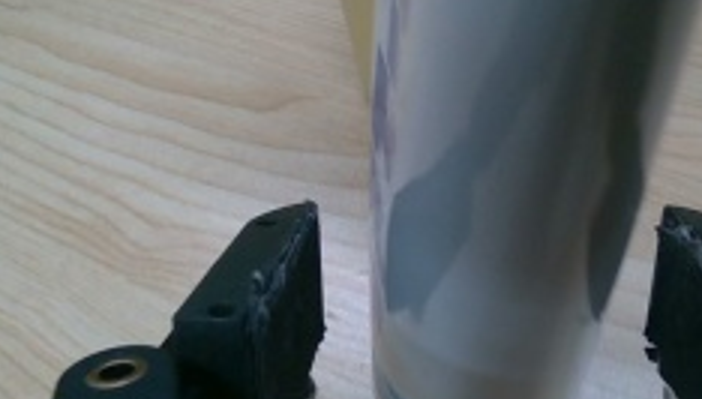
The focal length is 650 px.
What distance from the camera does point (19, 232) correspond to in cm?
20.6

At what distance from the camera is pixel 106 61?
0.840ft

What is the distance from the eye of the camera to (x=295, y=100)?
229 mm

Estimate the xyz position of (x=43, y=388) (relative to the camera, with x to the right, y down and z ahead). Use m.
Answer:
(-0.076, 0.047, 0.171)

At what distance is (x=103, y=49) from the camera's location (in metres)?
0.261

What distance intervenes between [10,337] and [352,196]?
99 mm

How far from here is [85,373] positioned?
0.233 ft

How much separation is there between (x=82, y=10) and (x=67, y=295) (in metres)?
0.141

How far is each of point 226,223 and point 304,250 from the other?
0.345ft

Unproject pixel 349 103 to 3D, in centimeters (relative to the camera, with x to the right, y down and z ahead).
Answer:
(0.0, -3.2, 22.5)

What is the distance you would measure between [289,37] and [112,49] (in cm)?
6.7

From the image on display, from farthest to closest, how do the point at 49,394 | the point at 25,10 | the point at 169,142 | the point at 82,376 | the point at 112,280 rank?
the point at 25,10
the point at 169,142
the point at 112,280
the point at 49,394
the point at 82,376

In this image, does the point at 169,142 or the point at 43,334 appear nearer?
the point at 43,334

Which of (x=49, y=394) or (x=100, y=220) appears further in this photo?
(x=100, y=220)

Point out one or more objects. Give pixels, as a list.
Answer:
- toothpaste tube [520,172]

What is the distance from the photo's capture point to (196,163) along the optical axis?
0.216 metres

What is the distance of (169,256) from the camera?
19.3cm

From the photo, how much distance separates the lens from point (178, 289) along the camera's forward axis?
0.185m
